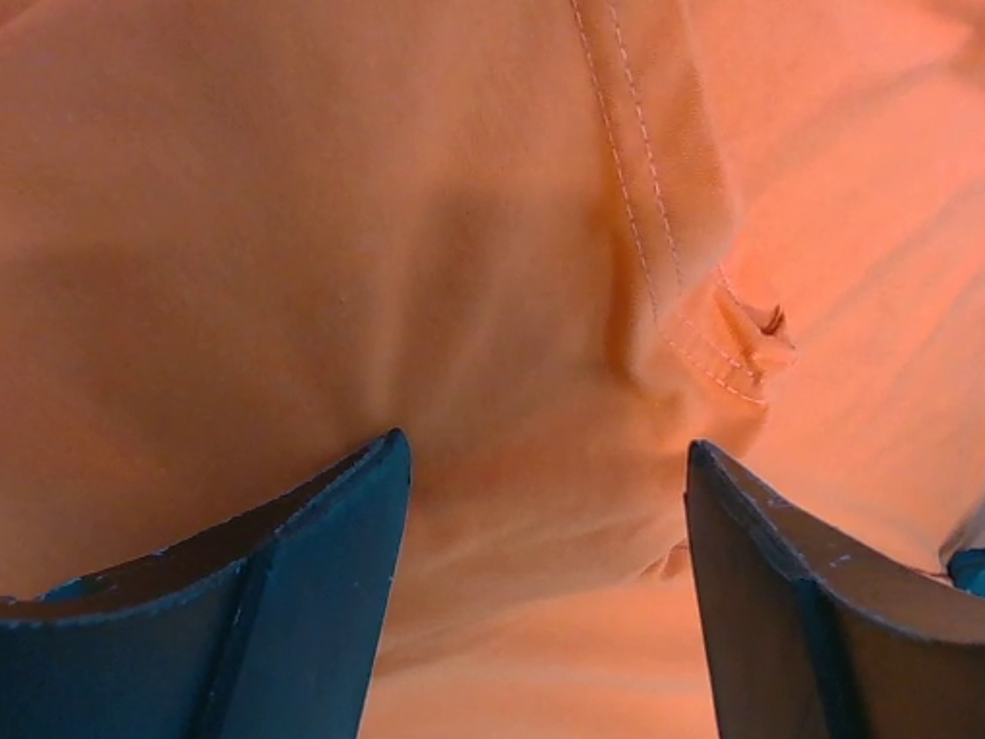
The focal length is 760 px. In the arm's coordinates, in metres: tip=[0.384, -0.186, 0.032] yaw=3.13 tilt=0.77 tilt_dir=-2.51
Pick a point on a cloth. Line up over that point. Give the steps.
Cloth: at (440, 186)
Spot straight below the gripper: (508, 429)
Gap right in the image: about -0.012 m
Gap up in the image: about 0.052 m
Image right, in the arm's axes = (cos(yaw), sin(yaw)) = (cos(3.13), sin(3.13)) = (-1.000, 0.012)
Image up, in the arm's axes = (-sin(yaw), cos(yaw)) = (-0.012, -1.000)
Move = gap right * image right + gap up * image up = -0.012 * (-1.000, 0.012) + 0.052 * (-0.012, -1.000) = (0.011, -0.052) m
Goal = tip + move = (0.384, -0.186) + (0.011, -0.052) = (0.395, -0.238) m
Distance to move = sqrt(0.011^2 + (-0.052)^2) = 0.053 m
Lined up before the move (within 0.02 m)? 0.053 >= 0.02, so no
